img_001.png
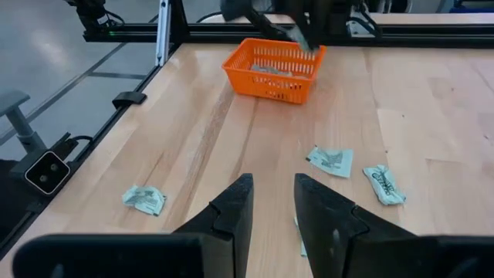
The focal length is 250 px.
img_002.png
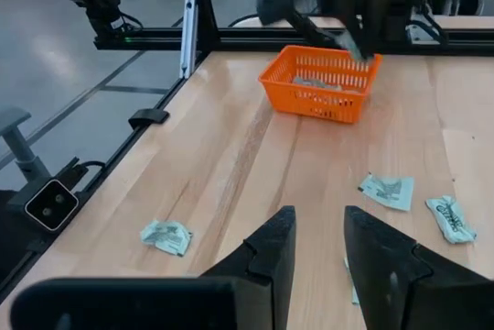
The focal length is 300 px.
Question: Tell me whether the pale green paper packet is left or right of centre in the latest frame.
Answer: right

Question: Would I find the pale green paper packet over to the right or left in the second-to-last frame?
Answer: right

